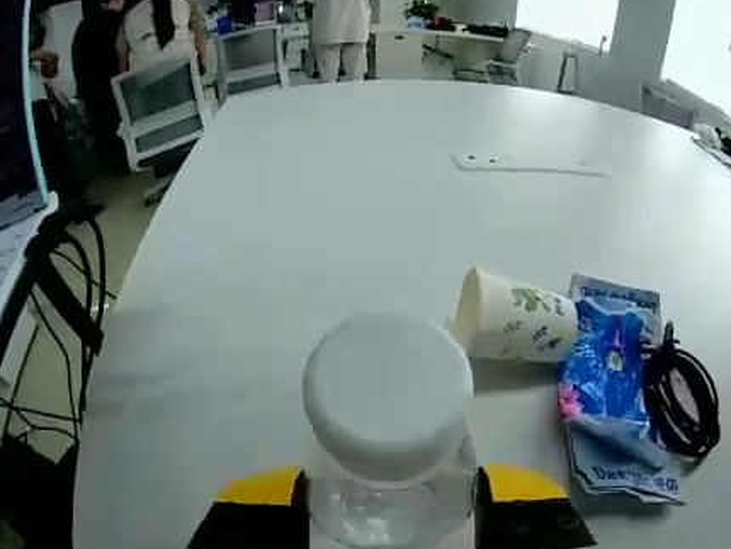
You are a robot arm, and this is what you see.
- Looking at this photo, is pixel (517, 99) or pixel (689, 242) farther from where the picture was taken?
- Pixel (517, 99)
- Find the depth of pixel (665, 458). Report lengths in centimetres. Spell it out.
- Sixteen centimetres
- Tell me how far into the scene pixel (135, 543) sits, measured from the camera. Report lengths in centimetres. Spell it out.
- Sixteen centimetres
- Pixel (293, 181): more than 110 centimetres from the lens or not?
- No
- what is distance of pixel (558, 111) to the camera
Report lengths in centimetres. Spell it out.
- Eighty centimetres
- Give me the range from the camera to pixel (655, 369). Report lengths in centimetres. Spell it out.
- Twenty-one centimetres
- Work out how far pixel (558, 111) is from pixel (293, 181). Report lengths in centimetres. Spell it out.
- Seventy-six centimetres
